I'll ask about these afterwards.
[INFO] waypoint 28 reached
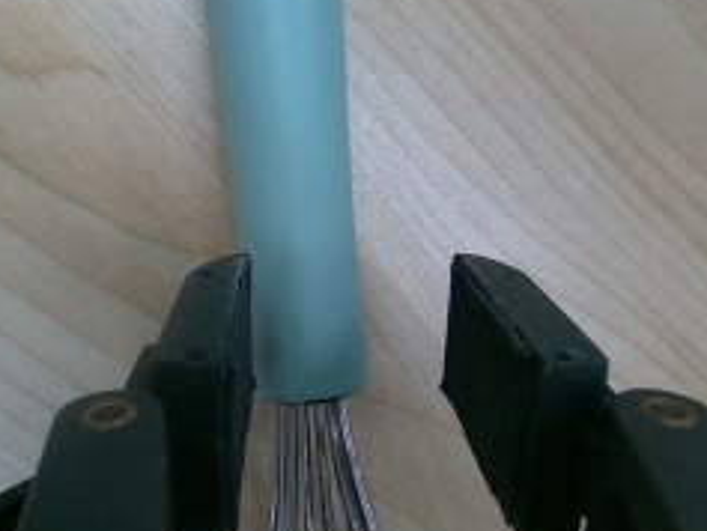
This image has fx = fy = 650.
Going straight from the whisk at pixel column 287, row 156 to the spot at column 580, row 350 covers 4.9 cm.
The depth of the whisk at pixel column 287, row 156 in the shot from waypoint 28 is 9.7 cm.
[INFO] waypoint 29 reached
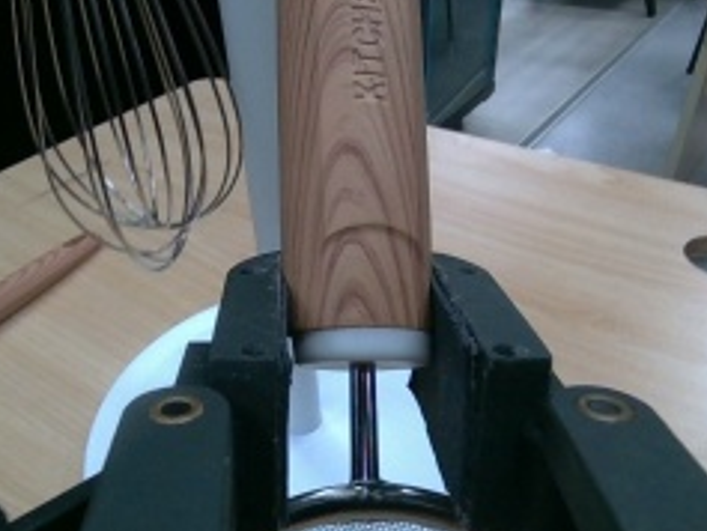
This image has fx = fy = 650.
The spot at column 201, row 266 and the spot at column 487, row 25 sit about 196.3 cm from each other.
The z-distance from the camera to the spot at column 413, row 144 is 10.5 cm.
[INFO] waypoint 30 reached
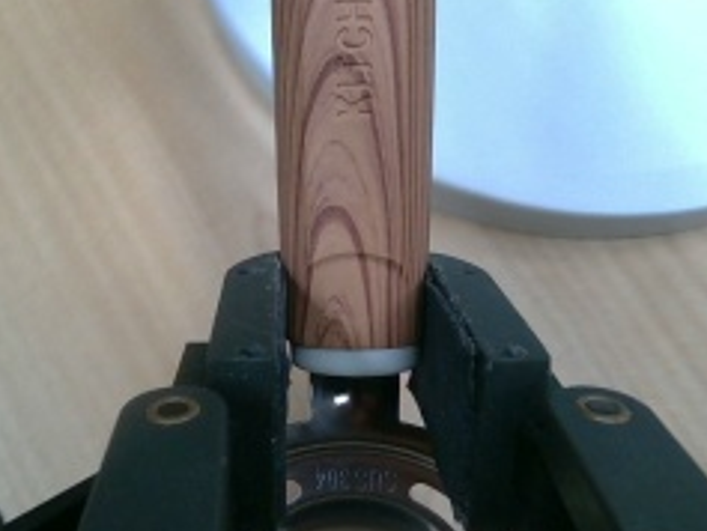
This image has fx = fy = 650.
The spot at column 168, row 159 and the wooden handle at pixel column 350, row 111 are 8.7 cm apart.
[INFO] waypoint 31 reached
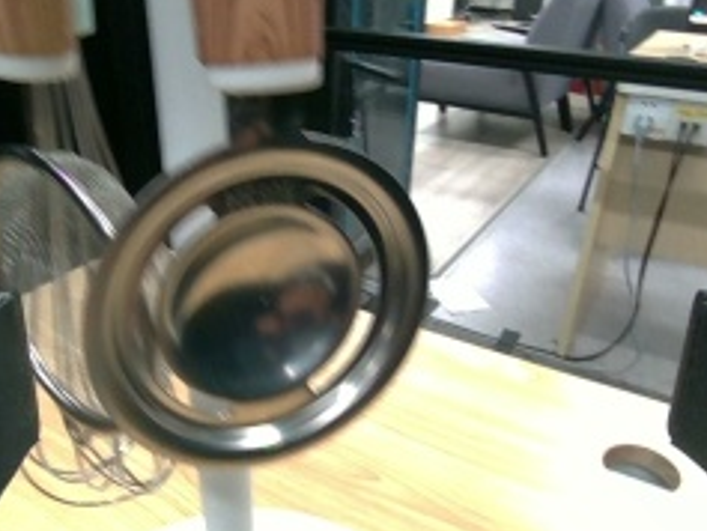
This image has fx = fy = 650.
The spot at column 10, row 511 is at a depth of 38.0 cm.
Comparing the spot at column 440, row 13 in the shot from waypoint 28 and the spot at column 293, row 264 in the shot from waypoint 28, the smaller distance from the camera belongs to the spot at column 293, row 264 in the shot from waypoint 28.
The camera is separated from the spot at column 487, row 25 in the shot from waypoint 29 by 215.7 cm.
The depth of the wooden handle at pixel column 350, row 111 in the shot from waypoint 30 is 9.1 cm.
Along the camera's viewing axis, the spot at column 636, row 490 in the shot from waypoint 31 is 42.8 cm out.
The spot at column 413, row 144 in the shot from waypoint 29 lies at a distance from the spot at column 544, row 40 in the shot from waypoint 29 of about 297.5 cm.
